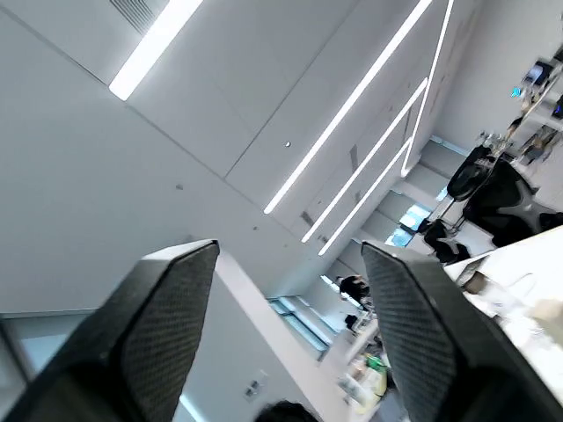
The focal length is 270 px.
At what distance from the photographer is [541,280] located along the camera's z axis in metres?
0.653

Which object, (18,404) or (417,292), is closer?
(18,404)

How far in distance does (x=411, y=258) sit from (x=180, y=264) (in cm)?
6.2

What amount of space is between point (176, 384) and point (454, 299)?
2.85 inches

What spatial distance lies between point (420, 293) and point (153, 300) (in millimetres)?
61

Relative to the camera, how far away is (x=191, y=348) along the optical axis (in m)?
0.079

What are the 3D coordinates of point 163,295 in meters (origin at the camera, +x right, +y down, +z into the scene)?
(-0.029, 0.016, 0.063)

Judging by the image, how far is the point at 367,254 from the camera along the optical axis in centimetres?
9.7

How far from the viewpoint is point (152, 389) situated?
60 mm

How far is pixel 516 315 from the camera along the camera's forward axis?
637 mm

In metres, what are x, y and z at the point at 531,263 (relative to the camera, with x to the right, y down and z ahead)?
(0.687, 0.094, 0.745)

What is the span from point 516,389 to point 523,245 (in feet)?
3.511

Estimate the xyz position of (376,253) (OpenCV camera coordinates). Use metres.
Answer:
(0.029, 0.008, 0.088)

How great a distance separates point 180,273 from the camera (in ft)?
0.233

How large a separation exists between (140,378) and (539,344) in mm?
697

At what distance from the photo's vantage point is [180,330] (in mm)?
72

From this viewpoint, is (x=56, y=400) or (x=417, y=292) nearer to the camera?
(x=56, y=400)

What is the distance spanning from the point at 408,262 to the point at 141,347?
67 millimetres

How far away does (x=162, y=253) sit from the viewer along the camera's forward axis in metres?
0.075

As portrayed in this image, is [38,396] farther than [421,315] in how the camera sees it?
No

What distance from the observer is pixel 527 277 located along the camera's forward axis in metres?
0.718
